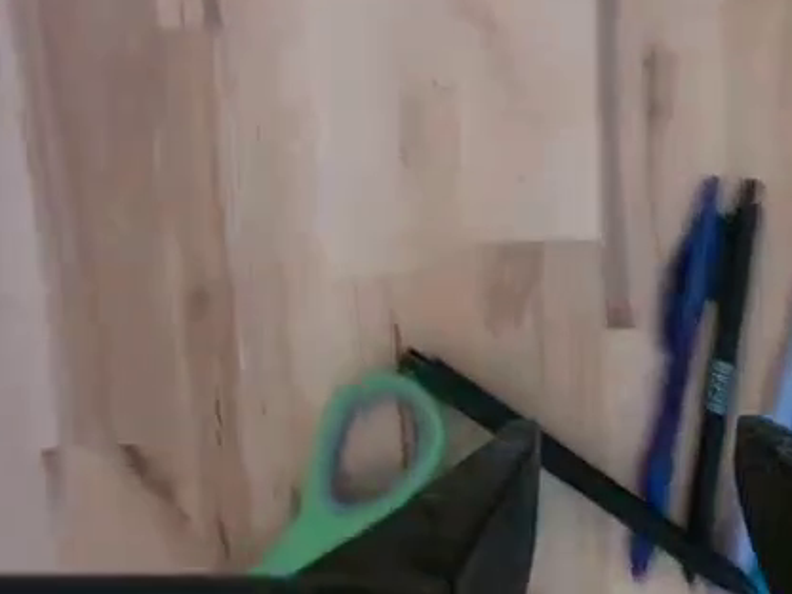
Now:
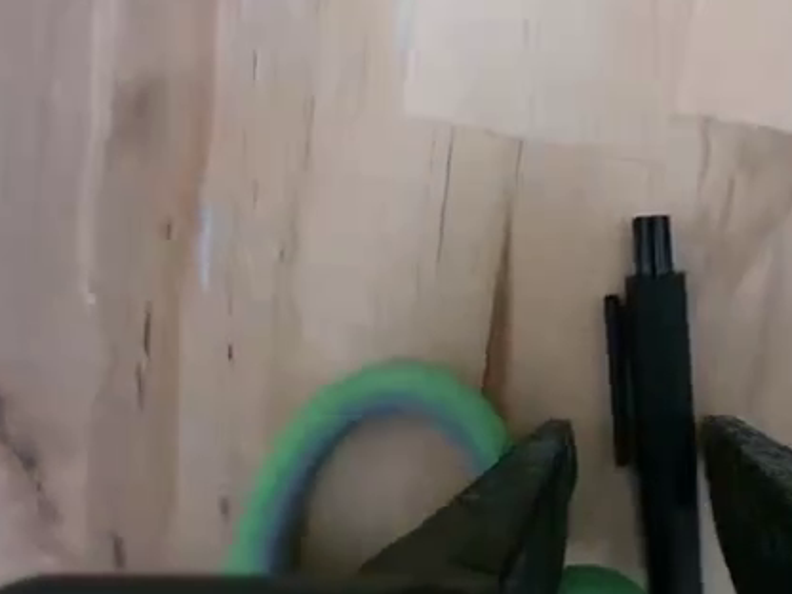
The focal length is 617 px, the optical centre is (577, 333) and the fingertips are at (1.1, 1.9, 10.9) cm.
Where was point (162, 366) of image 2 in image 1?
[229, 426]
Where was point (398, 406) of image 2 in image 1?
[371, 395]
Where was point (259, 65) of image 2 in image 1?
[253, 269]
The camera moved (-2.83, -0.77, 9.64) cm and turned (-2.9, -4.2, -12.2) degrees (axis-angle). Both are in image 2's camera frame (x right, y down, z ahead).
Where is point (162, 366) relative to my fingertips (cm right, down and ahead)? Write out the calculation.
In image 1: (229, 426)
Lens distortion: small
Without the rotation = (229, 426) rotated by (2.9, 4.2, 12.2) degrees = (279, 324)
Shift in x = 279 − 162 = 117 px
Pixels from centre = 279 − 577 = -298 px
Depth = (focal length × move right − pixels from centre × move ahead) ÷ shift = (617 × (-2.83) − (-298) × 9.64) ÷ 117 = (-1746.11 − (-2872.72)) ÷ 117 = 1126.61 ÷ 117 = 9.6 cm
Right of the camera = (x − centre x) × depth ÷ focal length = (162 − 577) × 9.6 ÷ 617 = -6.5 cm
Down from the camera = (y − centre y) × depth ÷ focal length = (366 − 333) × 9.6 ÷ 617 = 0.5 cm
Offset = (right, down, depth) − fingertips = (-6.5, 0.5, 9.6) − (1.1, 1.9, 10.9) = (-7.6, -1.4, -1.3) cm
If I closed now, would that point be between the fingertips? no
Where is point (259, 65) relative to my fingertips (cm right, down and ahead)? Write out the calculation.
In image 1: (253, 269)
Lens distortion: small
Without the rotation = (253, 269) rotated by (2.9, 4.2, 12.2) degrees = (329, 179)
Shift in y = 179 − 65 = 114 px
Pixels from centre = 179 − 333 = -154 px
Depth = (focal length × move down − pixels from centre × move ahead) ÷ shift = (617 × (-0.77) − (-154) × 9.64) ÷ 114 = (-475.09 − (-1484.56)) ÷ 114 = 1009.47 ÷ 114 = 8.9 cm
Right of the camera = (x − centre x) × depth ÷ focal length = (259 − 577) × 8.9 ÷ 617 = -4.6 cm
Down from the camera = (y − centre y) × depth ÷ focal length = (65 − 333) × 8.9 ÷ 617 = -3.9 cm
Offset = (right, down, depth) − fingertips = (-4.6, -3.9, 8.9) − (1.1, 1.9, 10.9) = (-5.7, -5.8, -2.0) cm
If I closed now, would that point be between the fingertips? no
